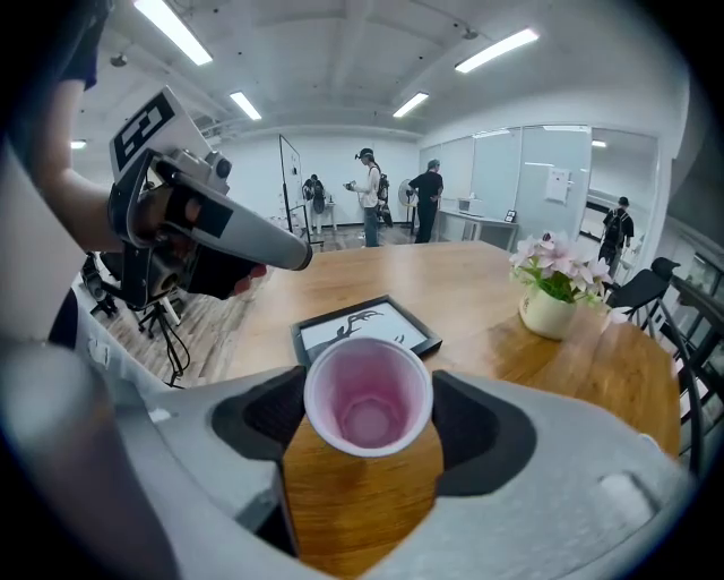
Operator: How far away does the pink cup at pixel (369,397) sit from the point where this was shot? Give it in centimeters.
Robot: Approx. 10.9 cm.
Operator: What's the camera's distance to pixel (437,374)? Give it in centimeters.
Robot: Approx. 8.0 cm.
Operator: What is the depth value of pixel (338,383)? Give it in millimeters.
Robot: Approx. 102 mm.
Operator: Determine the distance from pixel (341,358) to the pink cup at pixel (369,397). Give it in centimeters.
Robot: Approx. 3.8 cm.
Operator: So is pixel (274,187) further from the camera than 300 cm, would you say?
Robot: Yes.
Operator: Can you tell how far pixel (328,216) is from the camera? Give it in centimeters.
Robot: Approx. 461.7 cm.
